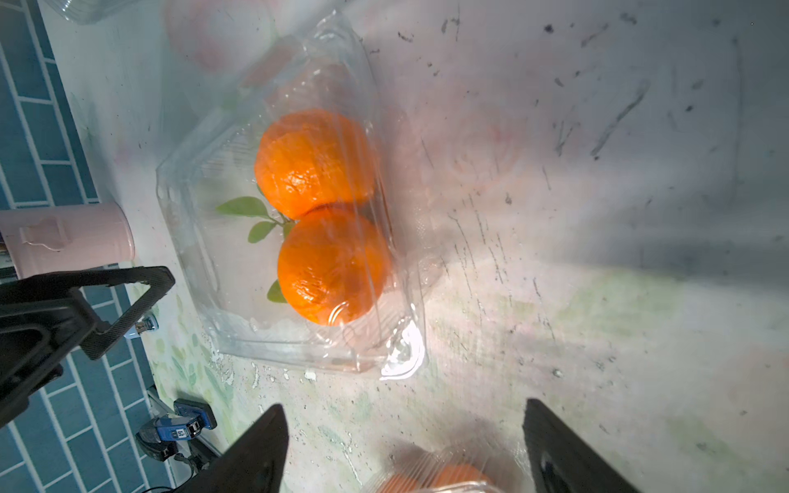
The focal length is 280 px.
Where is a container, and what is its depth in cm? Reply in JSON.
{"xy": [239, 144], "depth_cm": 24.8}
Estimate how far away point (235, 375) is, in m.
0.358
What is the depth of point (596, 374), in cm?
13.7
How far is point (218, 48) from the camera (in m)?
0.235
